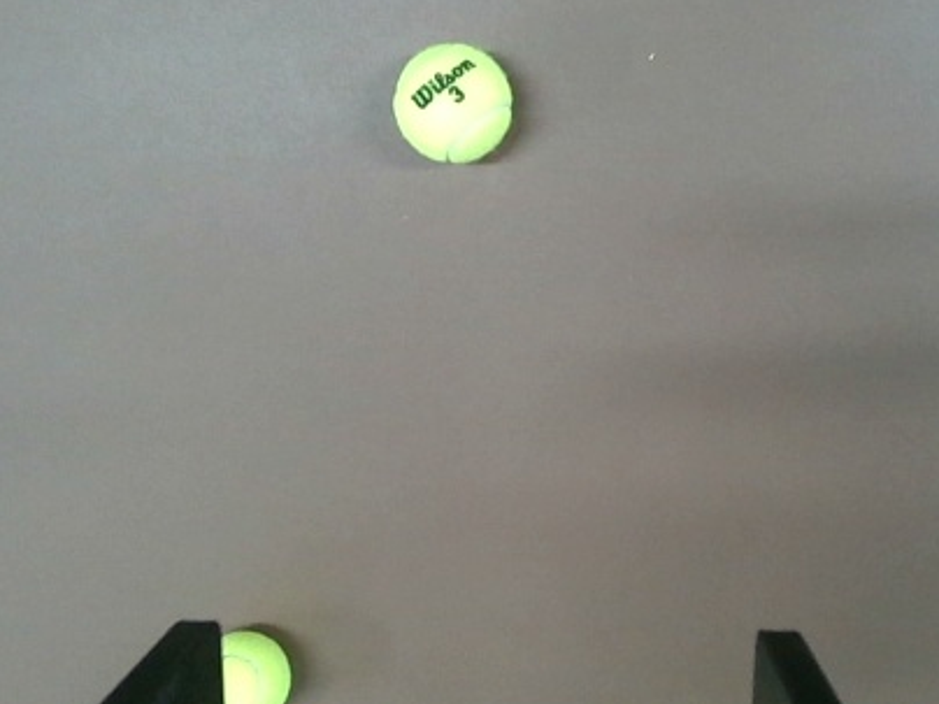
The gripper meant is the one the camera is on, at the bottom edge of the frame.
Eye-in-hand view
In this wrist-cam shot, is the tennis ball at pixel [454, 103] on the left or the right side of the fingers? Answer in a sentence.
In this image, the tennis ball at pixel [454, 103] sits on the gripper's left.
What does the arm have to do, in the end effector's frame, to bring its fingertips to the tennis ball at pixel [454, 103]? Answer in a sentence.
In the end effector's own frame, reaching the tennis ball at pixel [454, 103] takes a move of 4.2 cm to the left, 16.4 cm up and 35.2 cm forward.
